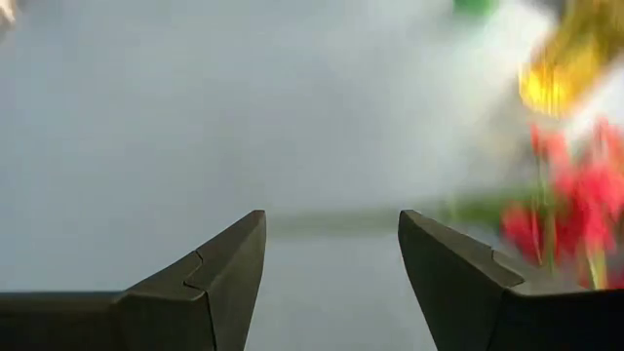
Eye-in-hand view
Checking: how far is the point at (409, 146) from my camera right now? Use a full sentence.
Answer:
Looking through the camera, the point at (409, 146) is about 27.9 centimeters away.
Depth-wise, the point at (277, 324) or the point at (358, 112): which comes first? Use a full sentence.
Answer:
Between the point at (358, 112) and the point at (277, 324), the nearer to the camera turns out to be the point at (277, 324).
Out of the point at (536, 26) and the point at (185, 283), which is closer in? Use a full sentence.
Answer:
In the depth comparison of the point at (536, 26) and the point at (185, 283), the closer one is the point at (185, 283).
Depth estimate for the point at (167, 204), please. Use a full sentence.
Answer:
The distance between the lens and the point at (167, 204) is 22.9 centimeters.
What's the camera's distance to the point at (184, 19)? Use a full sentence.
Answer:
From the lens, the point at (184, 19) is about 39.7 centimeters away.
